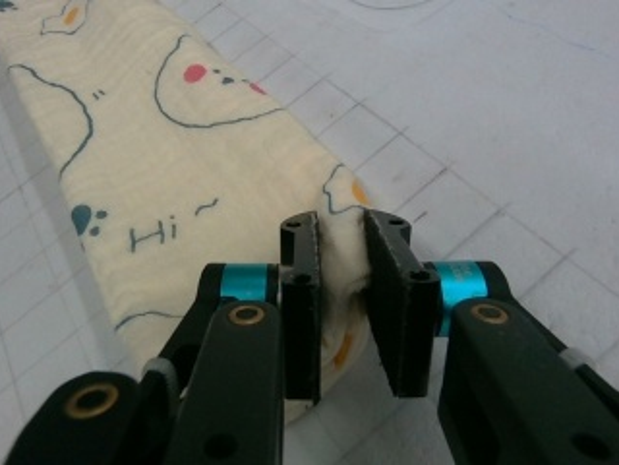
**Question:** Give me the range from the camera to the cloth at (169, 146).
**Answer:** About 134 mm.

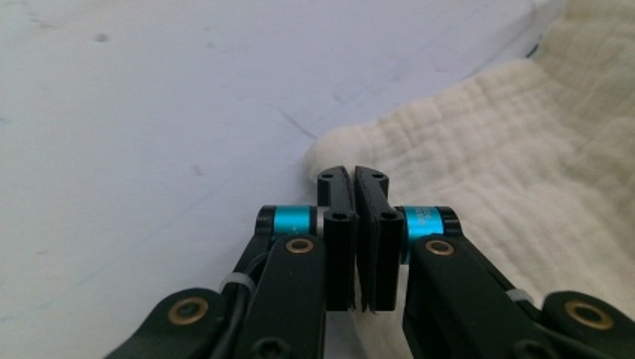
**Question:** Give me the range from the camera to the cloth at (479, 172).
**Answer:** About 104 mm.

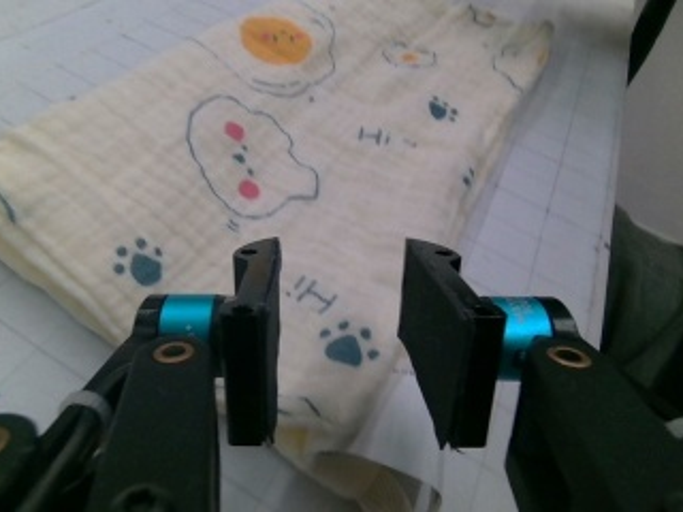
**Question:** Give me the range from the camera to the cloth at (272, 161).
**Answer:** About 187 mm.

